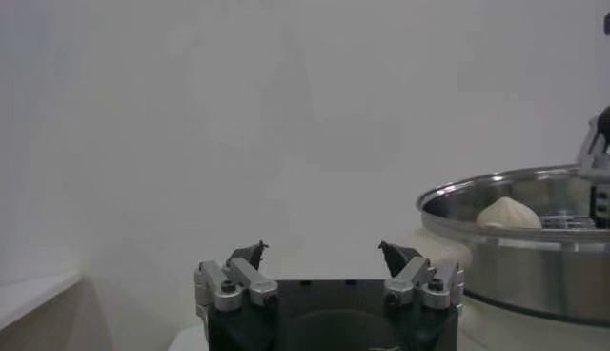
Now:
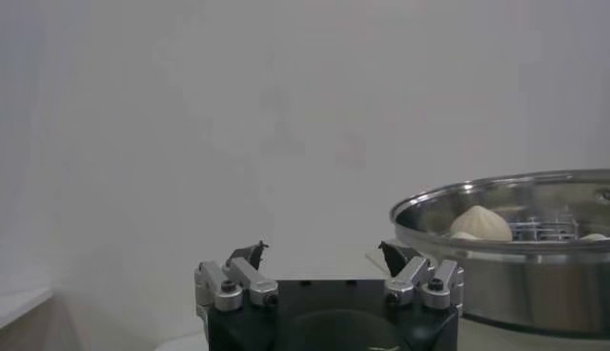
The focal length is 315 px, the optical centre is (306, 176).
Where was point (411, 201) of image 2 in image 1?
[438, 192]
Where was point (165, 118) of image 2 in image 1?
[189, 109]
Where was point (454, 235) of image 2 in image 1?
[480, 226]
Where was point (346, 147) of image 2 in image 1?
[367, 139]
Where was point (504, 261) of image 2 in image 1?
[537, 249]
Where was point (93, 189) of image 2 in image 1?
[120, 177]
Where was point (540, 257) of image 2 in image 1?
[577, 245]
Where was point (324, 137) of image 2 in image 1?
[345, 129]
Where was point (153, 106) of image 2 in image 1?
[178, 97]
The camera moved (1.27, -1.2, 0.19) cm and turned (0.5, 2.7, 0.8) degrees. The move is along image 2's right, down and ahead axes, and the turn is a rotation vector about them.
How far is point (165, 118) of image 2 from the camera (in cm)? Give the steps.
In image 1: (189, 109)
Lens distortion: small
Corrected for the turn = (189, 109) rotated by (-0.5, -2.7, -0.8) degrees = (171, 112)
Shift in x = 171 − 165 = 6 px, too small to triangulate
Estimated depth ≈ 61.2 cm
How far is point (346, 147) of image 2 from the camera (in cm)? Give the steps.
In image 1: (367, 139)
Lens distortion: small
Corrected for the turn = (367, 139) rotated by (-0.5, -2.7, -0.8) degrees = (351, 141)
Shift in y = 141 − 147 = -6 px, too small to triangulate
Estimated depth ≈ 66.0 cm
